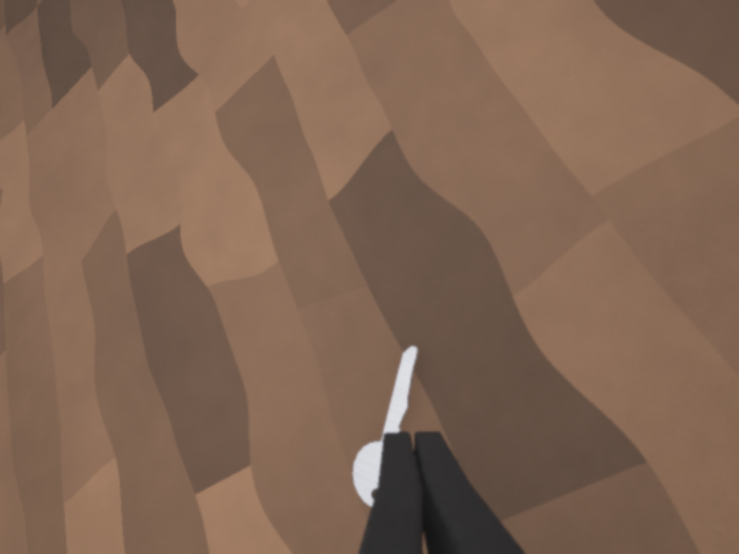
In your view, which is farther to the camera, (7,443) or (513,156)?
(7,443)

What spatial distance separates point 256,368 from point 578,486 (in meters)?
0.117

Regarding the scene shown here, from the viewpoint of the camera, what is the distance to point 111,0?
271 mm

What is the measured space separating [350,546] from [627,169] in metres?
0.147

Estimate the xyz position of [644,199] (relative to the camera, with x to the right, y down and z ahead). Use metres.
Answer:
(0.079, -0.022, 0.113)

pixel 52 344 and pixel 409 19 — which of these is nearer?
pixel 409 19

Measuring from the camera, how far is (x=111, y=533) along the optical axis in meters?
0.175

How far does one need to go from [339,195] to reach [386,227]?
2.6cm

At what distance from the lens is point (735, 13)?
11.2cm

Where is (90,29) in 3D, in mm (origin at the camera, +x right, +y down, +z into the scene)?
(-197, -175, 276)

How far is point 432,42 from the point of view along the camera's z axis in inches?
6.04

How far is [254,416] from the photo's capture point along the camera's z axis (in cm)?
15.5

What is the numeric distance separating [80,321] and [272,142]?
0.484ft

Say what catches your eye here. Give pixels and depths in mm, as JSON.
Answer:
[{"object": "key", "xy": [393, 421], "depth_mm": 128}]

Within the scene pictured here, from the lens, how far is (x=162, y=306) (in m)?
0.190

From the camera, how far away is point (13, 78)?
0.316 meters

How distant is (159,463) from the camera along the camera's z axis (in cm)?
17.1
